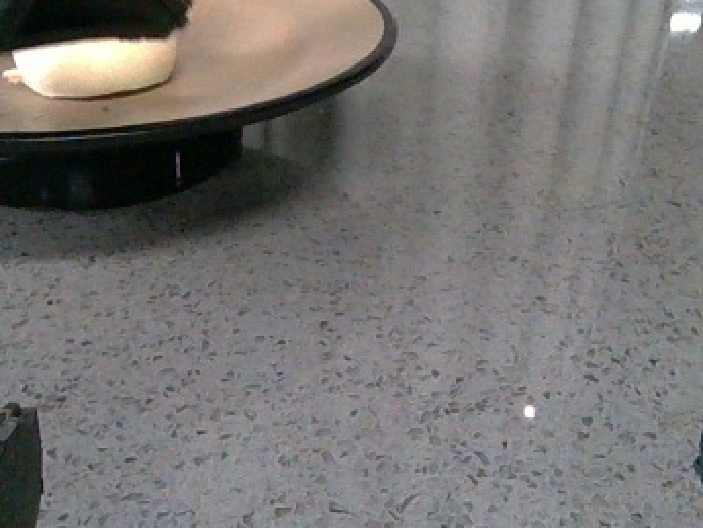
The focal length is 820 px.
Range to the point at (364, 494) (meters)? 0.166 m
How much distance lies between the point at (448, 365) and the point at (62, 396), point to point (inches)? 3.6 in
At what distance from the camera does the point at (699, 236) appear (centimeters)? 26.4 cm
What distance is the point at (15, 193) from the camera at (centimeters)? 25.8 cm
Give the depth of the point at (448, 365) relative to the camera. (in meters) 0.202 m
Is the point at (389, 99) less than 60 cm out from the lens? yes
